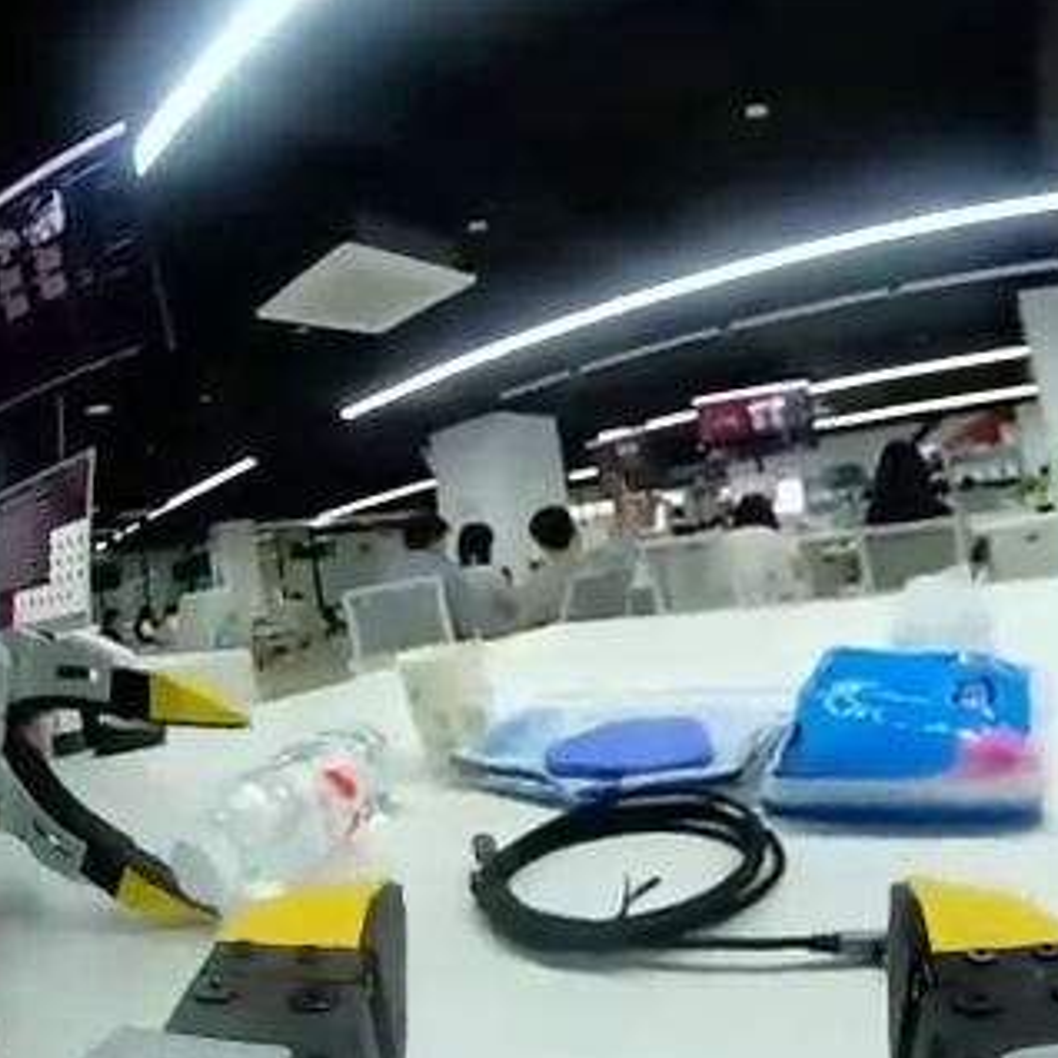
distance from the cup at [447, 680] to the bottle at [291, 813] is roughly 20 cm
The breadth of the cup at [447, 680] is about 6 cm.
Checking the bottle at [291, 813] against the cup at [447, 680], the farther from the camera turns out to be the cup.
